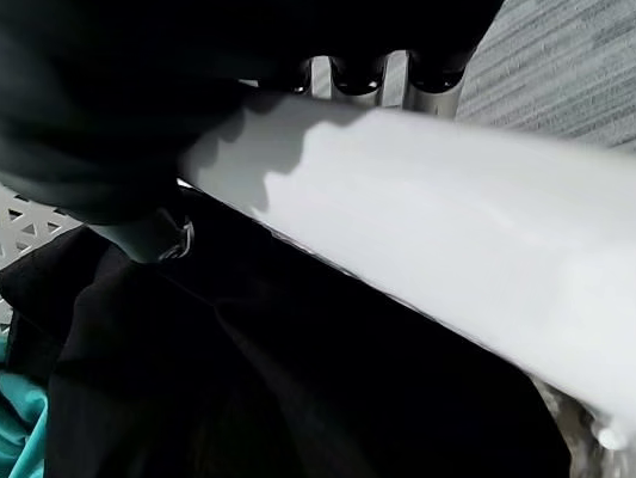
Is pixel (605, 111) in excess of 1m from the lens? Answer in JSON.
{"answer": false}

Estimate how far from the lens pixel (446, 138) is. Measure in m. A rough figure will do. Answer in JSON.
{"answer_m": 0.06}

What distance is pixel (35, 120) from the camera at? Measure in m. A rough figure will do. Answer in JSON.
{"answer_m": 0.06}

